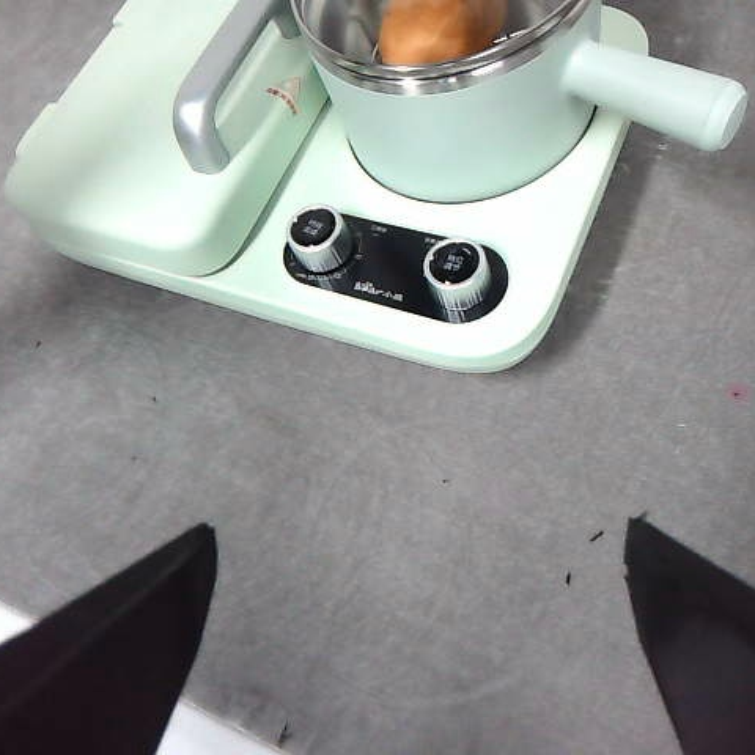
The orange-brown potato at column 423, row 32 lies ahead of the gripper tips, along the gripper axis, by twenty-nine centimetres.
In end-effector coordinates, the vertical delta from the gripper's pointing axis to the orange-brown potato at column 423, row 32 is ten centimetres up.
